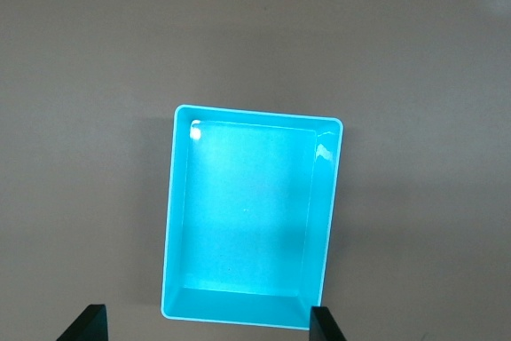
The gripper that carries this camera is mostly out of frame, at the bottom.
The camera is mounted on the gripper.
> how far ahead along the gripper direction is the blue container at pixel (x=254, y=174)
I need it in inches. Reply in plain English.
The remaining forward travel before the fingers are even with the blue container at pixel (x=254, y=174) is 17.3 in.
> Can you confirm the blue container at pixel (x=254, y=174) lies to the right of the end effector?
yes
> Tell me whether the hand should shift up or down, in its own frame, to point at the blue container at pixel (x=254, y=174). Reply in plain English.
In the gripper frame, pointing straight at the blue container at pixel (x=254, y=174) requires the gripper to move up.
